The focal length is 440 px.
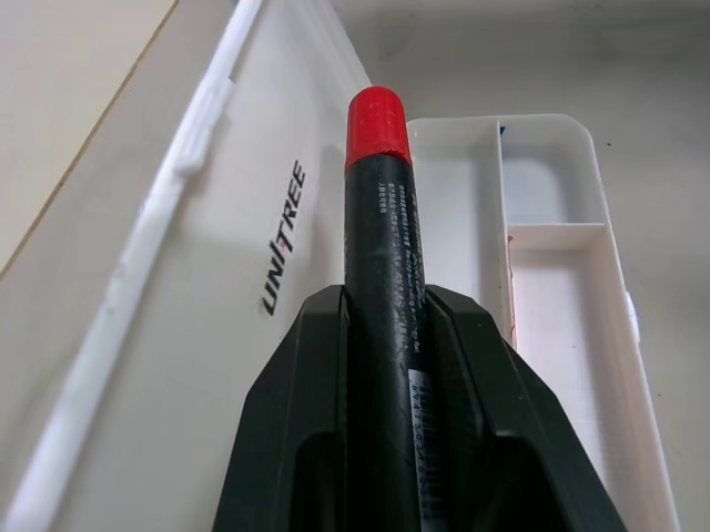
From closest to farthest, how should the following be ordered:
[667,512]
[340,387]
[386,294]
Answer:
1. [340,387]
2. [386,294]
3. [667,512]

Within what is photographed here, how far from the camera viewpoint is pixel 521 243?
0.624 feet

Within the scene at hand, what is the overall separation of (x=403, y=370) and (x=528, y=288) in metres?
0.125

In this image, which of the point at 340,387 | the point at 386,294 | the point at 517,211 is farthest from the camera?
the point at 517,211

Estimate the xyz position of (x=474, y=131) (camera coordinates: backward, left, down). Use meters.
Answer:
(-0.225, -0.062, -0.070)

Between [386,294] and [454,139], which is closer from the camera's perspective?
[386,294]

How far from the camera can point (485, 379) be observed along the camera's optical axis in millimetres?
63

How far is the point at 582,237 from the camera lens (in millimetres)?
186

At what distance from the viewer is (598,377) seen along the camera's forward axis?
0.162 metres

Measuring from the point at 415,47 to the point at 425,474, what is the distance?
0.887ft

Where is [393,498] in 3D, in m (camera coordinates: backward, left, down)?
(-0.066, -0.006, 0.036)

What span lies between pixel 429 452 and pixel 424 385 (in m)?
0.011

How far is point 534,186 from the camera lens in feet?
0.670

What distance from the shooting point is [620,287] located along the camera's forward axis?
16.8 centimetres

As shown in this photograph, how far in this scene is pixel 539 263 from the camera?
18.7 centimetres

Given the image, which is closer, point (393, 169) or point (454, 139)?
point (393, 169)

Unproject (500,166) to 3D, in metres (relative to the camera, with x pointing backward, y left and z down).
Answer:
(-0.198, -0.067, -0.046)

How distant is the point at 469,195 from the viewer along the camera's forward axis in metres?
0.209

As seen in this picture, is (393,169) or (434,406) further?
(393,169)

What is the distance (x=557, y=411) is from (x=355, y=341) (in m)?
0.036

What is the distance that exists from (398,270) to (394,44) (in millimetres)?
238

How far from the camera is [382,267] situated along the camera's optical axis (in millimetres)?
90

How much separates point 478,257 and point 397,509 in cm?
14.2
